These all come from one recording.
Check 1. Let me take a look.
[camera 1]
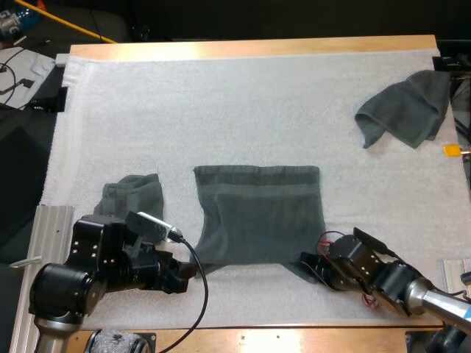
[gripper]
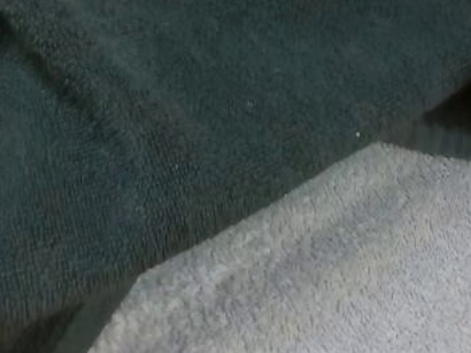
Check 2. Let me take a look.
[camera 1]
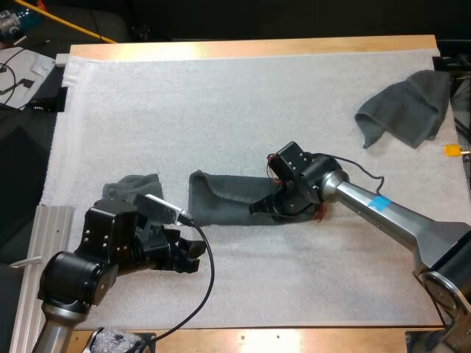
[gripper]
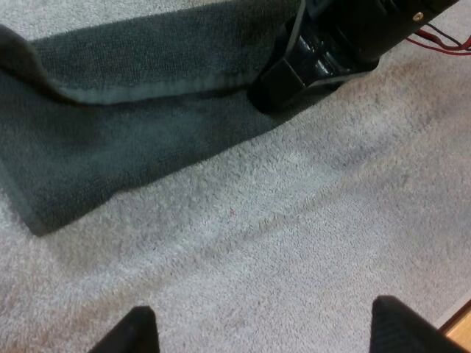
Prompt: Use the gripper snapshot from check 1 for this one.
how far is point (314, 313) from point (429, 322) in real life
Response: Around 5.4 cm, point to point.

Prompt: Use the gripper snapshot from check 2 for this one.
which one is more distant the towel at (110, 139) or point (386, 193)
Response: Point (386, 193) is the farther one.

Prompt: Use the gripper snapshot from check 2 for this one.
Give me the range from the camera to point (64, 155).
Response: It's roughly 27.7 cm from the lens.

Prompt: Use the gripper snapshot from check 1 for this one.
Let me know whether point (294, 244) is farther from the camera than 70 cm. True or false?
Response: False

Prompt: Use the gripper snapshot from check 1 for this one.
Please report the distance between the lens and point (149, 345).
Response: Looks like 28.8 cm.

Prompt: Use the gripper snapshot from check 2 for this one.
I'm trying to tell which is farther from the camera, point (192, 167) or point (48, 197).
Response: It would be point (192, 167).

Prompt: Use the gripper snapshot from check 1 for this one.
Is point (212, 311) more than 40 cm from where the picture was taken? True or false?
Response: False

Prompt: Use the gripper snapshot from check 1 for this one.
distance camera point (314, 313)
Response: 31.7 cm.

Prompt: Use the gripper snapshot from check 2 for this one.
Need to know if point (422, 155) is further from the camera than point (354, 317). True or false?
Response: True

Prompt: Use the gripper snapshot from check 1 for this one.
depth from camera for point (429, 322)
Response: I'd say 33.9 cm.

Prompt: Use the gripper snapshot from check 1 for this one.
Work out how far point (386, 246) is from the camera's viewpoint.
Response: Estimated at 33.4 cm.

